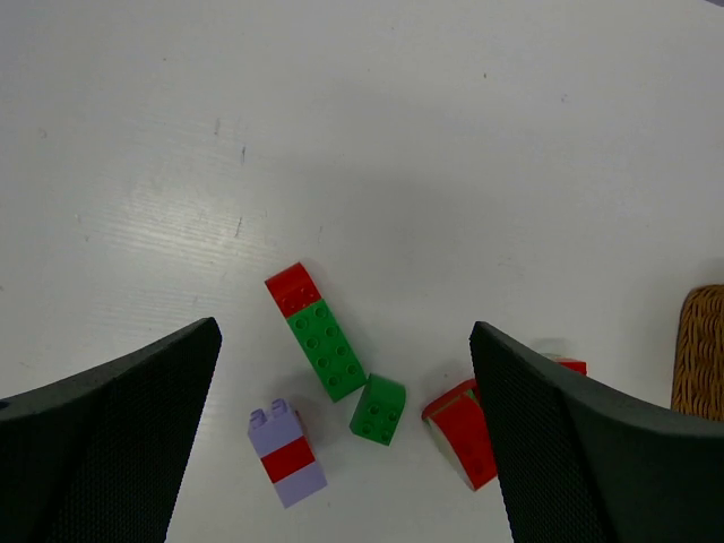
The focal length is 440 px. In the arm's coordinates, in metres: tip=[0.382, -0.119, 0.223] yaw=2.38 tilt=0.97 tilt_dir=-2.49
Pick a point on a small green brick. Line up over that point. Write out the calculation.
Small green brick: pixel (380, 406)
Going straight down, the gripper lands at: (302, 314)
Offset right in the picture: about 0.064 m
Offset up in the picture: about -0.072 m
Picture right, in the arm's axes = (cos(yaw), sin(yaw)) = (cos(2.38), sin(2.38)) = (-0.724, 0.690)
Picture up, in the arm's axes = (-sin(yaw), cos(yaw)) = (-0.690, -0.724)
Move = offset right * picture right + offset up * picture up = 0.064 * (-0.724, 0.690) + (-0.072) * (-0.690, -0.724) = (0.003, 0.096) m
Target = tip + move = (0.382, -0.119) + (0.003, 0.096) = (0.385, -0.023) m
Distance to move = sqrt(0.003^2 + 0.096^2) = 0.096 m
Already lined up (within 0.02 m)? 0.096 >= 0.02, so no
